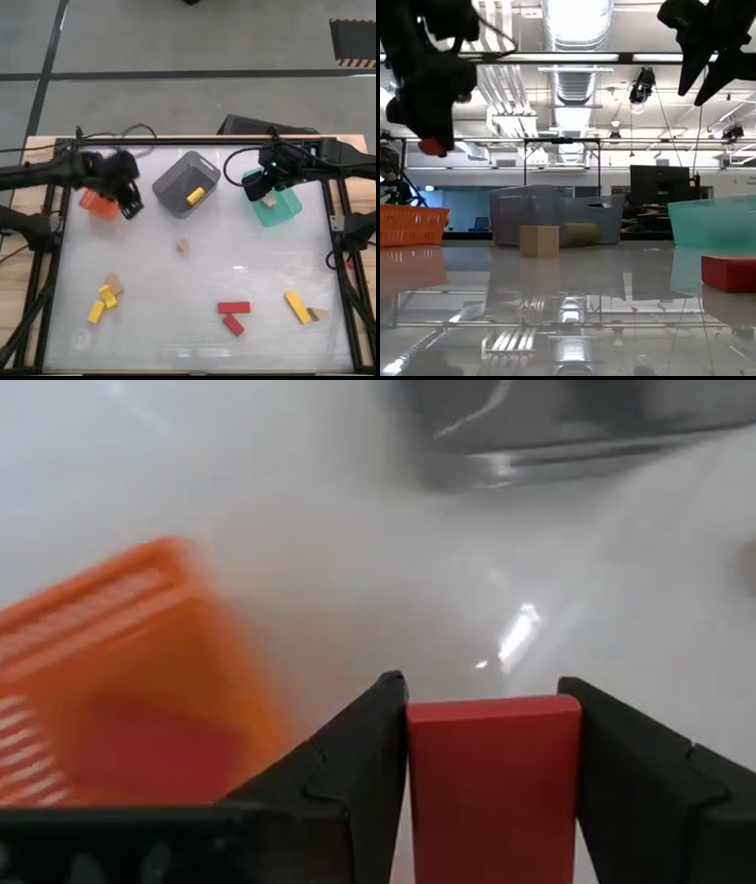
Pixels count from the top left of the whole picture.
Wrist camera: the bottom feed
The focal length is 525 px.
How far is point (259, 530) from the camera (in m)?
0.231
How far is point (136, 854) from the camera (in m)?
0.035
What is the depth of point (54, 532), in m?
0.223
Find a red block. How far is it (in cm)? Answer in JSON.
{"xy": [493, 786], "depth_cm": 8.4}
